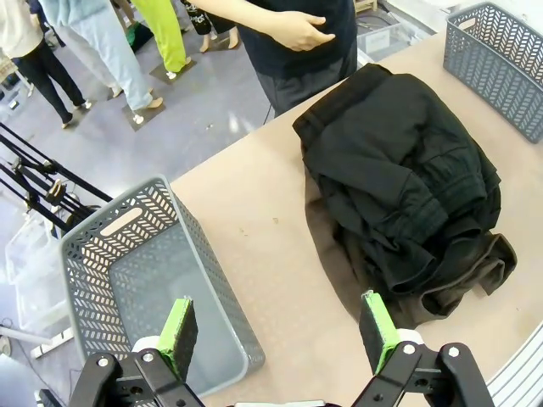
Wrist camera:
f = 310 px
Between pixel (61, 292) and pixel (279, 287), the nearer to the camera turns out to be pixel (279, 287).
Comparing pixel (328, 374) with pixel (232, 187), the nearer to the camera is pixel (328, 374).
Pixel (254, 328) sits 42.3 centimetres from the camera.
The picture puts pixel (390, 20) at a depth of 205.4 centimetres.
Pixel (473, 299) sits 36.6 centimetres from the camera.
